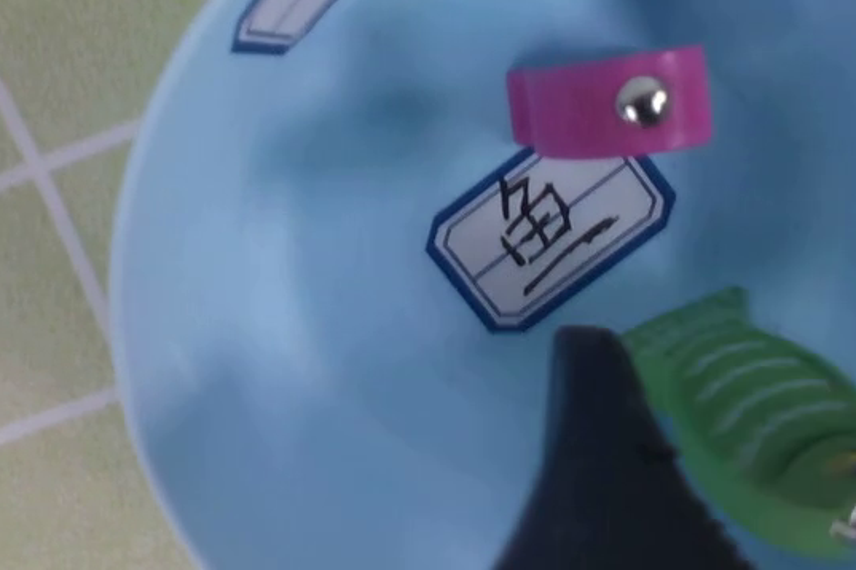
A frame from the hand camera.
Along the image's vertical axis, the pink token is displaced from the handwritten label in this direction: up.
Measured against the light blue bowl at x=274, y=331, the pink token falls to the right in the image.
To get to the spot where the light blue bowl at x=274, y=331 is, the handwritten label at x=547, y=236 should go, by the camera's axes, 0.04m to the left, 0.02m down and 0.01m back.
